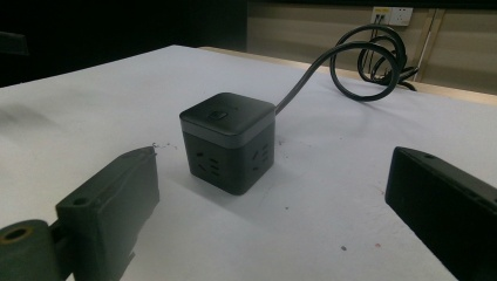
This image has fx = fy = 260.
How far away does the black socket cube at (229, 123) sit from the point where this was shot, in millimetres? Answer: The depth is 181 mm.
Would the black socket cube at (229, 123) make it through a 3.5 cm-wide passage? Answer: No.
